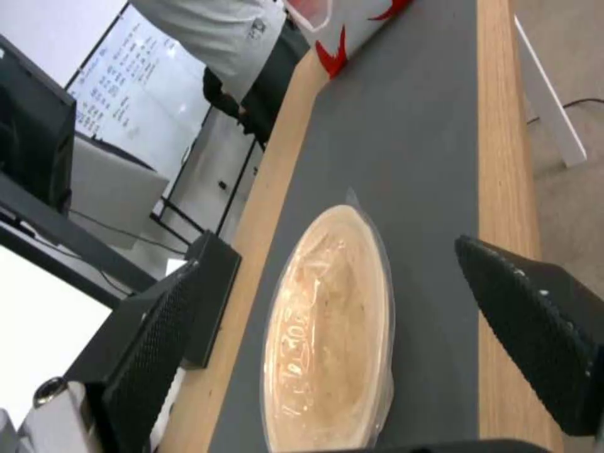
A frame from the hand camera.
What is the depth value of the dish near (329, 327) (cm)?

Roughly 31.3 centimetres.

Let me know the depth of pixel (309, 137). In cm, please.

Pixel (309, 137) sits about 68.8 centimetres away.

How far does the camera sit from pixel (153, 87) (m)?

Looks like 2.540 metres.

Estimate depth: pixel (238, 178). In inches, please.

Around 127.8 inches.

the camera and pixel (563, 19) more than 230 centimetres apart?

nope

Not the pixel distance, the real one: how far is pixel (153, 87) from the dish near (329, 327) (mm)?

Around 2745 millimetres.

